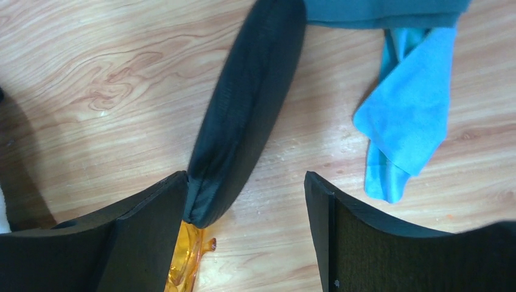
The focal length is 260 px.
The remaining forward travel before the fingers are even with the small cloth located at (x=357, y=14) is 9 cm.
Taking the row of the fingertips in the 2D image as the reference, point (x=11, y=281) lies below it.
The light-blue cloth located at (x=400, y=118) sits 11 cm from the gripper's fingertips.
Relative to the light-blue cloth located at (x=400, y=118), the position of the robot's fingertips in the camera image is lower.
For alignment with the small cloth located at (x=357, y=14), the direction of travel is right.
